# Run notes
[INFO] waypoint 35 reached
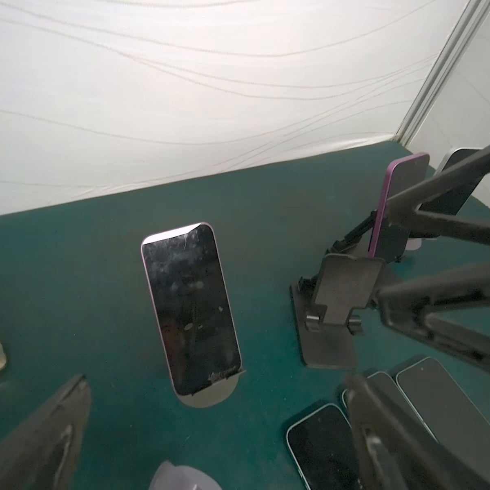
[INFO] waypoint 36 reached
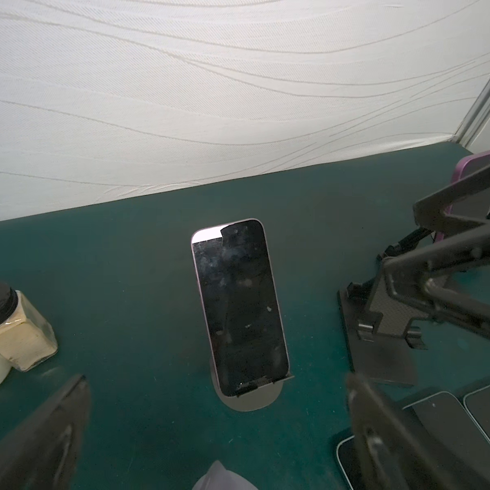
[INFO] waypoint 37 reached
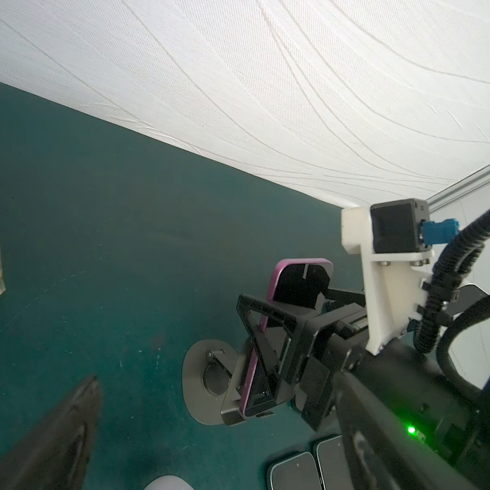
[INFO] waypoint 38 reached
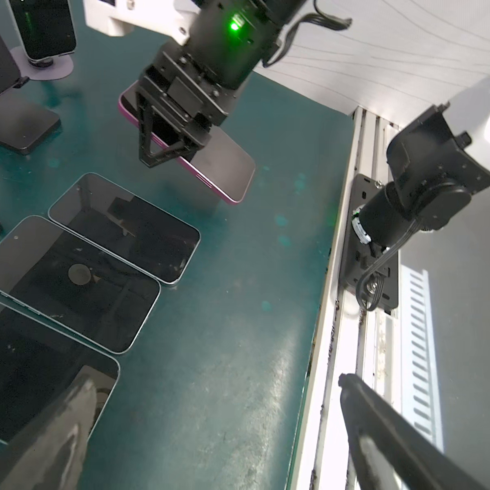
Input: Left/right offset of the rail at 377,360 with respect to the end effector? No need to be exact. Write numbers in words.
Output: Seventeen centimetres right.
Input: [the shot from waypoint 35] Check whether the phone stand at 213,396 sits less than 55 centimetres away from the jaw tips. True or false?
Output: True.
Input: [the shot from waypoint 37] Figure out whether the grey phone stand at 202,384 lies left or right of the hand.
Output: Left.
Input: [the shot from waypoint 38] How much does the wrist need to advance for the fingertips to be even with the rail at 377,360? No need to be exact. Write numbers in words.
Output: Thirteen centimetres.
